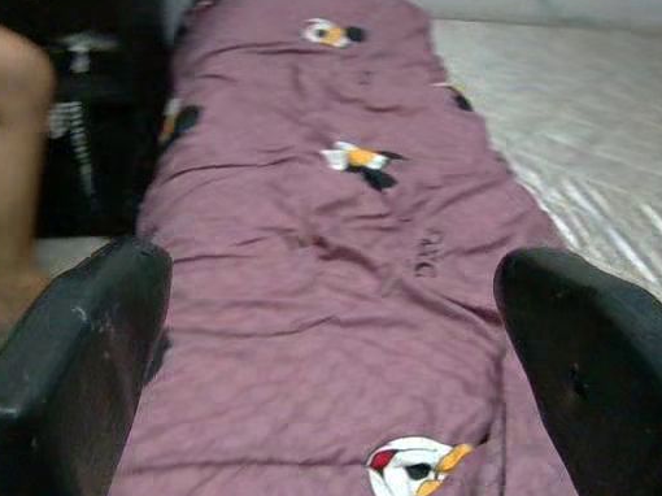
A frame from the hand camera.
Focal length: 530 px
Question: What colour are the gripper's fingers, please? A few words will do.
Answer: Black or very dark

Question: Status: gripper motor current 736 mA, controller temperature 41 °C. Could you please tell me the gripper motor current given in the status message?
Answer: The gripper motor current is 736 mA.

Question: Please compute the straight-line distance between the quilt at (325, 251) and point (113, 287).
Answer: Close to 20.4 inches.

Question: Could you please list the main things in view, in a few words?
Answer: Patterned fabric, two dark gripper fingers, pale surface

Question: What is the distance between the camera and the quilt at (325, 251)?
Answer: Its depth is about 23.2 inches.

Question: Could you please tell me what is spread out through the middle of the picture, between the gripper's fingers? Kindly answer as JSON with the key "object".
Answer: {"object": "patterned fabric"}

